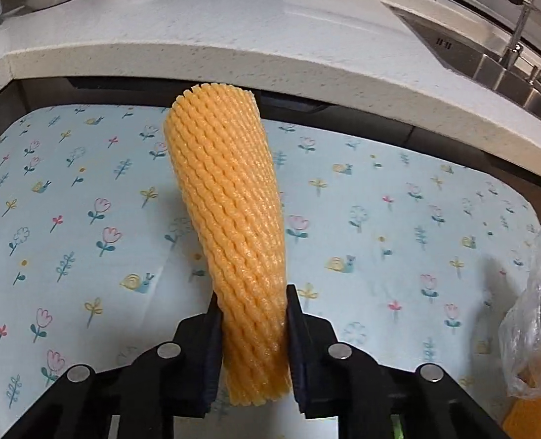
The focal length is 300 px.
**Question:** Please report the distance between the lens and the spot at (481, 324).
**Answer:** 18.6 centimeters

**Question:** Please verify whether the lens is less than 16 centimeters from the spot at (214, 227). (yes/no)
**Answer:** Yes

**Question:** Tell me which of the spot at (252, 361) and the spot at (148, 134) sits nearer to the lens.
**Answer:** The spot at (252, 361)

